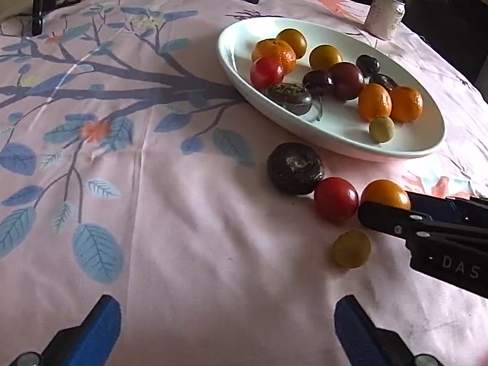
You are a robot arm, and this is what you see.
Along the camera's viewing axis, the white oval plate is 10.4 inches out.
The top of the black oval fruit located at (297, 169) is 0.8 inches above the tabletop.
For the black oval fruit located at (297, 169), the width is 1.6 inches.
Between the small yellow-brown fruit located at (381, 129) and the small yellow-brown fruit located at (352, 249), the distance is 5.4 inches.
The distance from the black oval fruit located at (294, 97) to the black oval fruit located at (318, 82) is 2.1 inches.
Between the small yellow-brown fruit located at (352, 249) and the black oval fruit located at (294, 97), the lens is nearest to the small yellow-brown fruit.
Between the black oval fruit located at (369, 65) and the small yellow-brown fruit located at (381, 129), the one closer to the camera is the small yellow-brown fruit.
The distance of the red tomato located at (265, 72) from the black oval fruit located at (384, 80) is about 6.1 inches.
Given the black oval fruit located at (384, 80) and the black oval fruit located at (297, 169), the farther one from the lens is the black oval fruit located at (384, 80).
